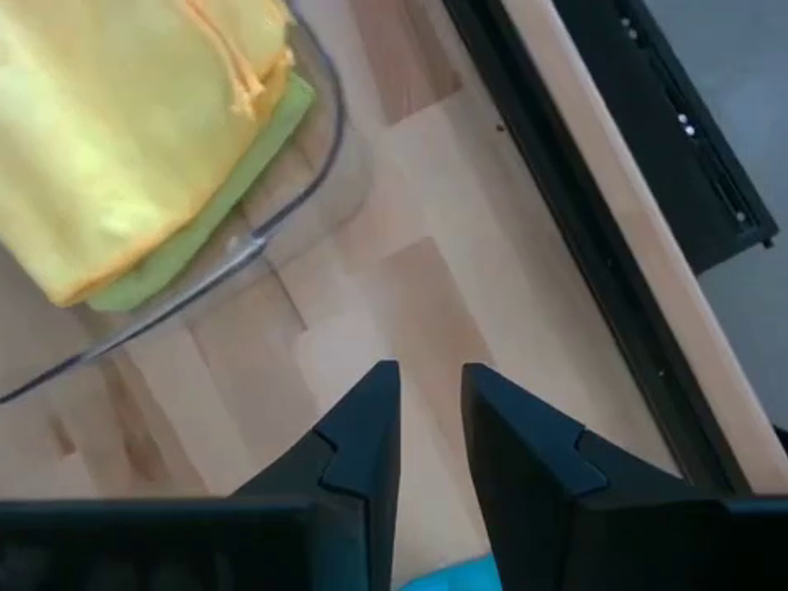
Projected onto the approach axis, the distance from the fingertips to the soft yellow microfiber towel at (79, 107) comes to 11.8 centimetres.
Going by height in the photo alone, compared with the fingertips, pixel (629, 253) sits higher.
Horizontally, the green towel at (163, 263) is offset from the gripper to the left.
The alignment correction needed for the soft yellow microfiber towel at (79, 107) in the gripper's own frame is 13.0 centimetres to the left and 5.2 centimetres up.
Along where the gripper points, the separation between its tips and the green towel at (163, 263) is 13.8 centimetres.
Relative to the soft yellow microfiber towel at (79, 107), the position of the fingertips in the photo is lower.
